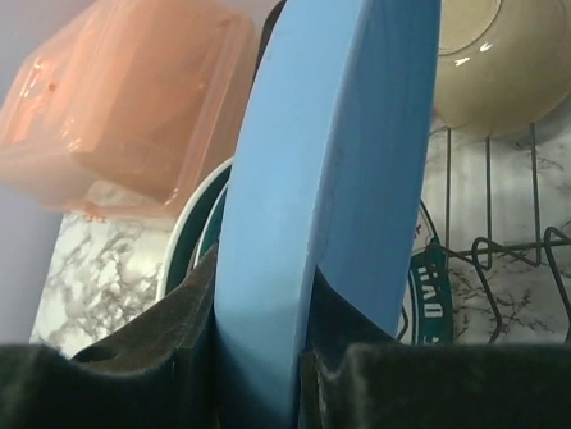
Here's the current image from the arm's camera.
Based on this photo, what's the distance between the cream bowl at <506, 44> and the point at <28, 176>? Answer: about 493 millimeters
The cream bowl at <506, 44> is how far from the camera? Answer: about 289 millimeters
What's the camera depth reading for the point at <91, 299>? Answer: about 778 millimeters
